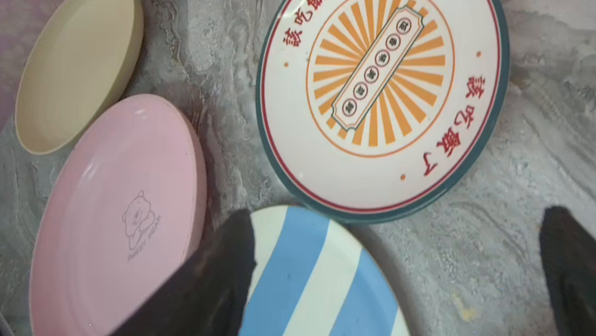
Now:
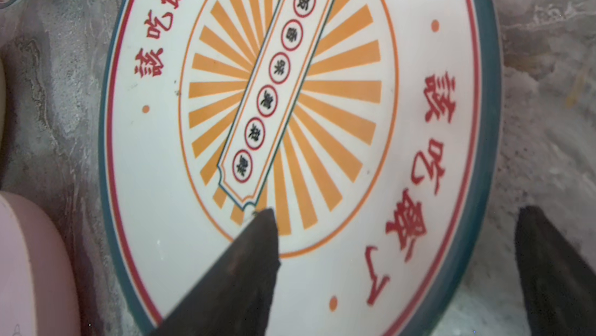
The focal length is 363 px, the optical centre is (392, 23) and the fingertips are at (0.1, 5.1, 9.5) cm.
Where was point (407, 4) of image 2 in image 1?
[465, 40]
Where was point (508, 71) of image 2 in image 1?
[510, 83]
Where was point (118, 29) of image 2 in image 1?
[278, 14]
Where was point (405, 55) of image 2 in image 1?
[459, 65]
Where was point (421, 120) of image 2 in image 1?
[463, 96]
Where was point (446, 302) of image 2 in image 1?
[465, 172]
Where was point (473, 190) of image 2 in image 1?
[486, 127]
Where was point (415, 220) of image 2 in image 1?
[454, 140]
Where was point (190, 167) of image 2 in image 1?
[311, 103]
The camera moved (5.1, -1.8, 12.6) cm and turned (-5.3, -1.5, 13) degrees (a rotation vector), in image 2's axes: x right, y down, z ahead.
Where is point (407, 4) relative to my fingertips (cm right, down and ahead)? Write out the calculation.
Match in image 1: (465, 40)
Lens distortion: small
Without the rotation = (465, 40) rotated by (5.3, 1.5, -13) degrees = (473, -11)
Disparity in x = 473 − 407 = 66 px
Pixels from centre = 473 − 392 = 81 px
Depth = (focal length × move right − pixels from centre × move ahead) ÷ disparity = (363 × 5.1 − 81 × 12.6) ÷ 66 = (1851.3 − 1020.6) ÷ 66 = 830.7 ÷ 66 = 12.6 cm
Right of the camera = (x − centre x) × depth ÷ focal length = (407 − 392) × 12.6 ÷ 363 = 0.5 cm
Down from the camera = (y − centre y) × depth ÷ focal length = (4 − 23) × 12.6 ÷ 363 = -0.7 cm
Offset = (right, down, depth) − fingertips = (0.5, -0.7, 12.6) − (0.1, 5.1, 9.5) = (0.4, -5.8, 3.1) cm
Would closing now pinch that exact spot? no
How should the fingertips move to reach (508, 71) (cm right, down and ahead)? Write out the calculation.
Match in image 1: (510, 83)
Lens distortion: small, but non-square pixels can throw off triangulation
Depth by eye ≈ 11.5 cm
Right of the camera = (x − centre x) × depth ÷ focal length = (508 − 392) × 11.5 ÷ 363 = 3.7 cm
Down from the camera = (y − centre y) × depth ÷ focal length = (71 − 23) × 11.5 ÷ 363 = 1.5 cm
Offset = (right, down, depth) − fingertips = (3.7, 1.5, 11.5) − (0.1, 5.1, 9.5) = (3.6, -3.6, 2.0) cm
Would closing now pinch that exact spot? no
